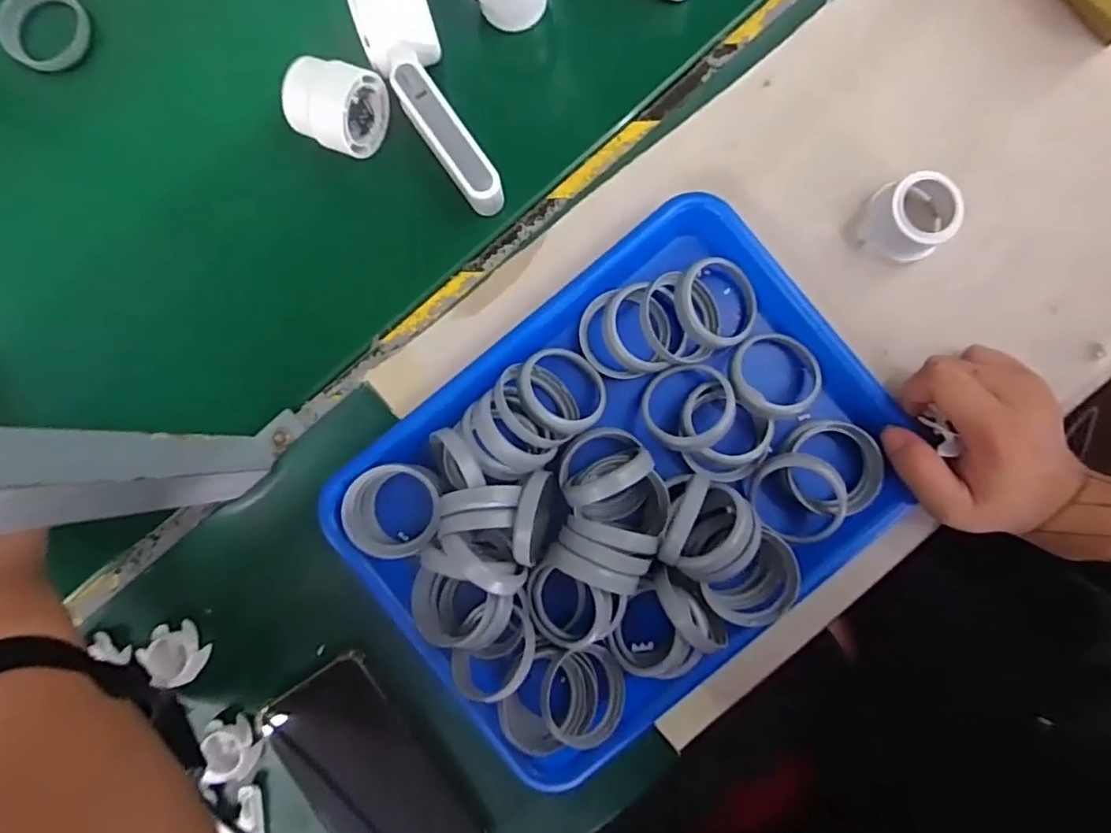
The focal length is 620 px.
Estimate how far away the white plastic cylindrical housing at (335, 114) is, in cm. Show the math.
Edges: (282, 107), (389, 107)
Real span ~ 7.1 cm
Span in pixels = 389 - 282 = 107 px
Depth = focal length * real span / span in pixels = 620 * 7.1 / 107 = 41.1 cm
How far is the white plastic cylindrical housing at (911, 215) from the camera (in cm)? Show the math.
Edges: (859, 217), (964, 216)
Real span ~ 6.8 cm
Span in pixels = sqrt((964 - 859)**2 + (217 - 216)**2) = 105 px
Depth = focal length * real span / span in pixels = 620 * 6.8 / 105 = 40.2 cm
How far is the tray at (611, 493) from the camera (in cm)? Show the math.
Edges: (423, 658), (827, 324)
Real span ~ 32.8 cm
Span in pixels = sqrt((827 - 423)**2 + (658 - 324)**2) = 524 px
Depth = focal length * real span / span in pixels = 620 * 32.8 / 524 = 38.8 cm
